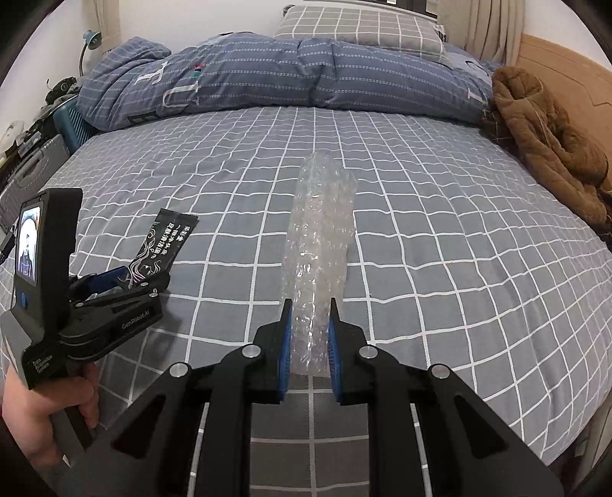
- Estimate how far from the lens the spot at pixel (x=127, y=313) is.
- 119 millimetres.
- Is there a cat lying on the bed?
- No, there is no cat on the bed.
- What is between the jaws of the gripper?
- clear bubble wrap
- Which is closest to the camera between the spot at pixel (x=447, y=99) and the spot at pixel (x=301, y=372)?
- The spot at pixel (x=301, y=372).
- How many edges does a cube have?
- A cube has 12 edges.
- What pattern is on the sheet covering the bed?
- white grid lines on grey
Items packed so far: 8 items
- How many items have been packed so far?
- So far, 8 items have been packed.
